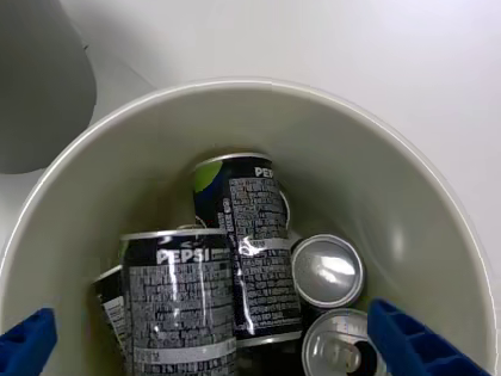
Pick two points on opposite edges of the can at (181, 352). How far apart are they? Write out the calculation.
Real size ≈ 5.1 cm
Edge pixels: (126, 355), (235, 350)
Size in the image = √((235 − 126)² + (355 − 350)²) = 109 px
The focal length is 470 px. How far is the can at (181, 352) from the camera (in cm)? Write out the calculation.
Depth = focal length × real size ÷ size in the image = 470 × 5.1 ÷ 109 = 22.0 cm
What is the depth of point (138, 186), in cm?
27.7
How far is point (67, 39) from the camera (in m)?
0.373
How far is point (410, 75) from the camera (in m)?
0.441
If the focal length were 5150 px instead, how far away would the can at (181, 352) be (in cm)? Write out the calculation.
Depth = focal length × real size ÷ size in the image = 5150 × 5.1 ÷ 109 = 241.0 cm
